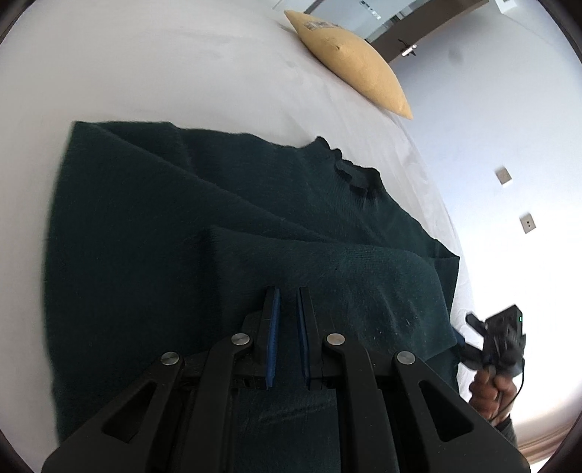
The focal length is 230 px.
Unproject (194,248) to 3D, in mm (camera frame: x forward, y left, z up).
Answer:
(115, 52, -6)

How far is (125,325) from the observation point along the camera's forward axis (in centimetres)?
8.0

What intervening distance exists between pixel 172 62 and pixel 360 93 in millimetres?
646

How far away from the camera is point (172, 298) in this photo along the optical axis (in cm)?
10.0

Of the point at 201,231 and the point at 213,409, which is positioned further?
the point at 201,231

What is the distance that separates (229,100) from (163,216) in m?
0.166

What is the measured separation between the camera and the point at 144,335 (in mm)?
84

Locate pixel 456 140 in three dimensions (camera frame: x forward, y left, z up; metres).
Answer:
(1.373, -1.324, 0.765)

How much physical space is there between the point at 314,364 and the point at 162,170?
0.122 metres

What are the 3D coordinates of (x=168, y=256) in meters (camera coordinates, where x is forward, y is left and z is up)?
(0.106, 0.062, -0.010)

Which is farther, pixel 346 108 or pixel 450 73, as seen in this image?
pixel 450 73

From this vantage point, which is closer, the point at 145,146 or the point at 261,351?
the point at 261,351

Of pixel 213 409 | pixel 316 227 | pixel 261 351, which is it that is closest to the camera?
pixel 213 409

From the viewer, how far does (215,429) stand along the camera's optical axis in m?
0.040

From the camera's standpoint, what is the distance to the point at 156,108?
0.147 meters

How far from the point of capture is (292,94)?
30.2cm

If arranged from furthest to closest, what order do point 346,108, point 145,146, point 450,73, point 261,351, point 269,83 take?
point 450,73
point 346,108
point 269,83
point 145,146
point 261,351

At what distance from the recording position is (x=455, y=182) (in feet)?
4.573

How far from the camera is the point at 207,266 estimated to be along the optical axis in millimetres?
115

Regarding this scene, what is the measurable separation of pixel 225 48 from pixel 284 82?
0.112 m

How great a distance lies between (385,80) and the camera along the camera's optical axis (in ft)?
1.924

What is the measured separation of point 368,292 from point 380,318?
1.00 inches
